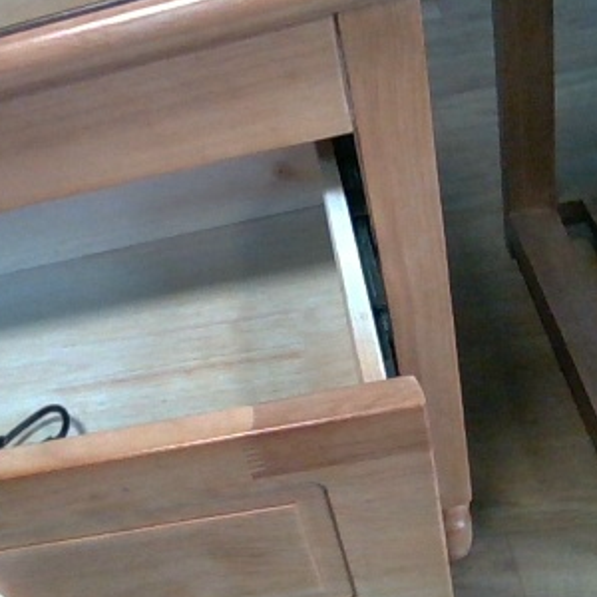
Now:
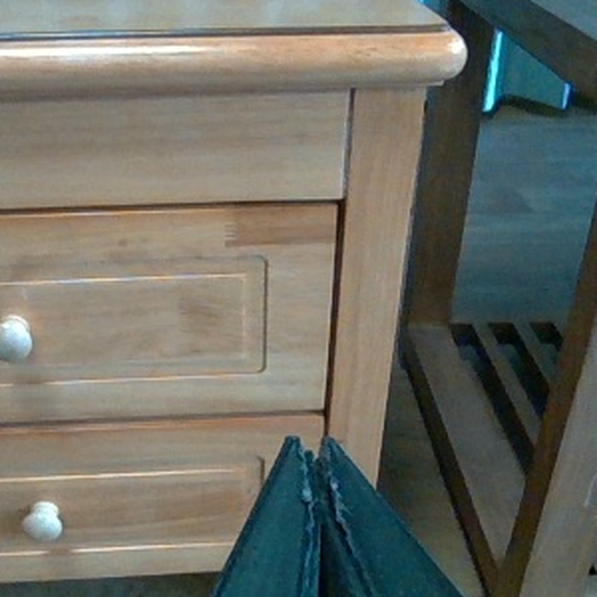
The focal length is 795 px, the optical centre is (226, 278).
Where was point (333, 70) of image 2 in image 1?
[301, 0]
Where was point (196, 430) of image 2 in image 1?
hidden
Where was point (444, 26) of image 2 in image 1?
out of view
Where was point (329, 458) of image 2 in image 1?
on the gripper
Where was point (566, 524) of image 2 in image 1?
out of view
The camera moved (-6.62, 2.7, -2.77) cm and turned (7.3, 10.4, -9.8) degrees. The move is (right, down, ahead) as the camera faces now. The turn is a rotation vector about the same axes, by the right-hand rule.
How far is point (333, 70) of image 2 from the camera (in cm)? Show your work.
In image 1: (301, 0)
Lens distortion: small
Without the rotation = (301, 0) rotated by (-7.3, -10.4, 9.8) degrees = (193, 114)
Disparity in x = 193 - 333 = -140 px
Pixels from centre = 193 - 226 = -33 px
Depth = (focal length * move right - pixels from centre * move ahead) / disparity = (795 * (-6.62) - (-33) * (-2.77)) / (-140) = (-5262.9 - 91.41) / (-140) = -5354.31 / (-140) = 38.2 cm
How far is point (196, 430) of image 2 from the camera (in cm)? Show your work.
In image 1: hidden, so can't triangulate
Depth by eye: about 51.0 cm
